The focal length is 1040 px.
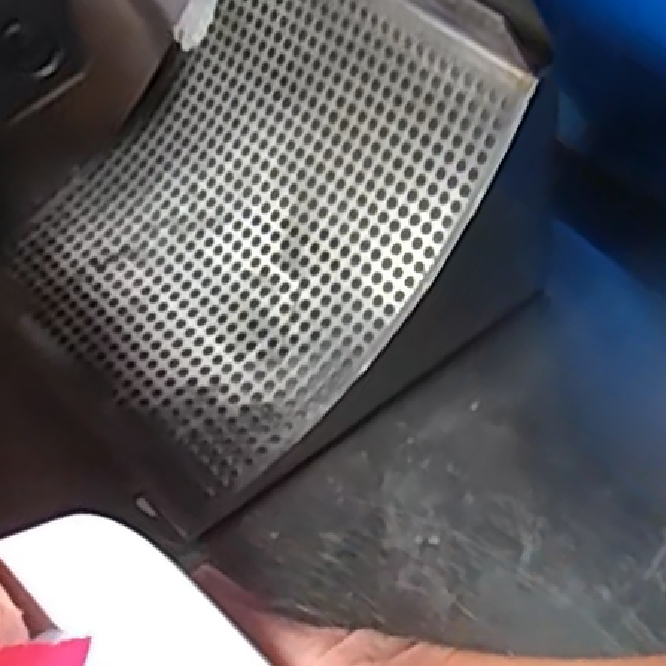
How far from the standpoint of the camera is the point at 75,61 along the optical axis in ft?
0.77

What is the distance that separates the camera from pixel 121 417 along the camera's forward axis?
22.2 centimetres

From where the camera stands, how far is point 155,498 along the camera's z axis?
0.21 m

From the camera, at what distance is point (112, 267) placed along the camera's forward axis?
9.69 inches

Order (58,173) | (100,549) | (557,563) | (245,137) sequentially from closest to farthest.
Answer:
(100,549) < (557,563) < (245,137) < (58,173)

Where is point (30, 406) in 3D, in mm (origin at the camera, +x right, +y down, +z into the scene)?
(-64, 16, 231)

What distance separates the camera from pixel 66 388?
0.23m

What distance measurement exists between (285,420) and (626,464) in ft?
0.23

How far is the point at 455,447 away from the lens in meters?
0.21

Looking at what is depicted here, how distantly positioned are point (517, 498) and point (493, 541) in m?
0.01

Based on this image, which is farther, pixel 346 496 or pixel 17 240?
pixel 17 240

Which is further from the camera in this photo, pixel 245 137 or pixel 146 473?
pixel 245 137

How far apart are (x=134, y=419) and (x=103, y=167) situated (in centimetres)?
7.0

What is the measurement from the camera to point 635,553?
191 mm

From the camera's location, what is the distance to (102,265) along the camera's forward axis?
247 mm

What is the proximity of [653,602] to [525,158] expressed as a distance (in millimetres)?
87

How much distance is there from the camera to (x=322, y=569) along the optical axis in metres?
0.20

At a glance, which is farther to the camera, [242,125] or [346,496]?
[242,125]

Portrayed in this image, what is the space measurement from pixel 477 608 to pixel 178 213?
4.52 inches

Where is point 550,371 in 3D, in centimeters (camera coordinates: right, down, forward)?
(4.7, 0.8, 22.2)

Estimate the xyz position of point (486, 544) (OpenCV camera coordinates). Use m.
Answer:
(0.030, 0.041, 0.197)

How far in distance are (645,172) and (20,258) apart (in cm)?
15.9

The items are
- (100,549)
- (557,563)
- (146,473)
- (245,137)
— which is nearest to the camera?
(100,549)
